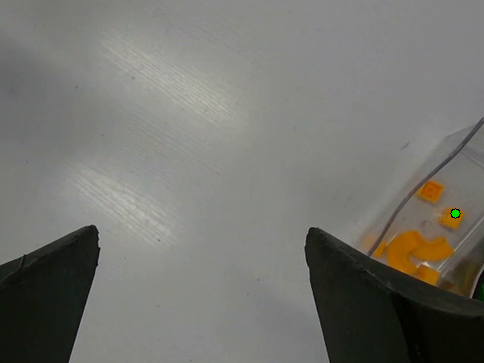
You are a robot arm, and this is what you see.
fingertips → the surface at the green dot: 28 centimetres
